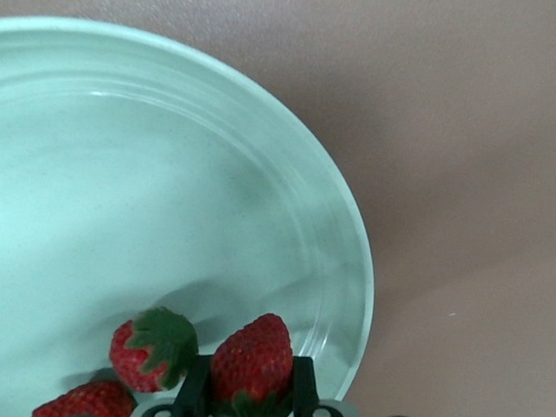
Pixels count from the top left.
Prompt: Tell me if pixel (385, 264) is nearer to the camera than 100mm. True or false?
Response: false

Prompt: Which lies at a shorter distance from the camera: pixel (83, 109) or pixel (103, 315)? Answer in a sentence.
Response: Measured from the camera, the closer of pixel (83, 109) and pixel (103, 315) is pixel (83, 109).

Prompt: Depth-wise, pixel (219, 219) or pixel (248, 371): which comes first? Answer in a sentence.
Response: Of pixel (219, 219) and pixel (248, 371), the camera is closer to pixel (248, 371).

Prompt: i need the depth for the plate located at (87, 169)
Answer in a sentence.
Response: Relative to the camera, the plate located at (87, 169) sits at a depth of 150mm.

